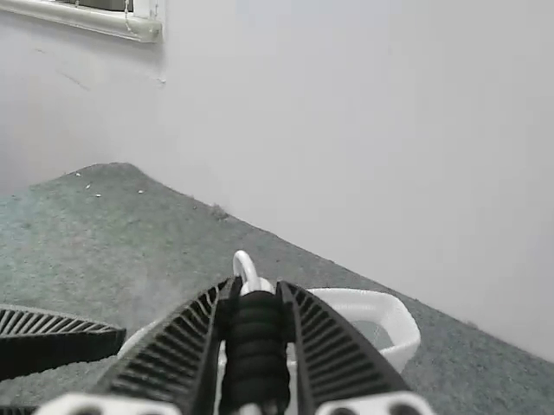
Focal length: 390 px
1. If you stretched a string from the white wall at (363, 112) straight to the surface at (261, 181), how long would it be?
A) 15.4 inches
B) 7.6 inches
B
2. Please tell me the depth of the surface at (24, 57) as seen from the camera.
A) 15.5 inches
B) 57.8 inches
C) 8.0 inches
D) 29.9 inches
D
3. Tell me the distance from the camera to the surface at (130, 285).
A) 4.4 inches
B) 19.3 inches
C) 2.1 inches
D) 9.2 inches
B
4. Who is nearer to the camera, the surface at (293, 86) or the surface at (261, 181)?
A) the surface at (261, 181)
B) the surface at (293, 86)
B
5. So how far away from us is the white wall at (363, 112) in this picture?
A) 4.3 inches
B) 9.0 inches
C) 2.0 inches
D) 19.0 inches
D
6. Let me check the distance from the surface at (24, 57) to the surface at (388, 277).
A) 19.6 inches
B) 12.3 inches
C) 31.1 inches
C
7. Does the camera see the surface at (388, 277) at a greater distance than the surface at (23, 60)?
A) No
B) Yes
A
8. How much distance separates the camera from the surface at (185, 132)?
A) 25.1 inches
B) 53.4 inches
A
